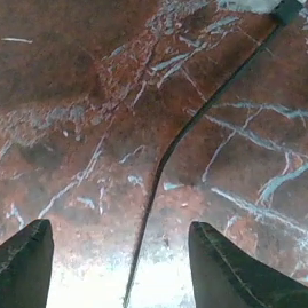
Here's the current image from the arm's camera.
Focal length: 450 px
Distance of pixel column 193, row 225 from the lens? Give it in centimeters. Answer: 15.2 cm
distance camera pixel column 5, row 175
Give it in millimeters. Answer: 163 mm
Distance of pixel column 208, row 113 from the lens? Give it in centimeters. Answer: 15.6 cm
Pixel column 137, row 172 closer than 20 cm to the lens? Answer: yep
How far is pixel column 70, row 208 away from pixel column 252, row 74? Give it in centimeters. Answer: 8.1 cm
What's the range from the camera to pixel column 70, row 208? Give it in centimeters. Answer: 16.8 cm
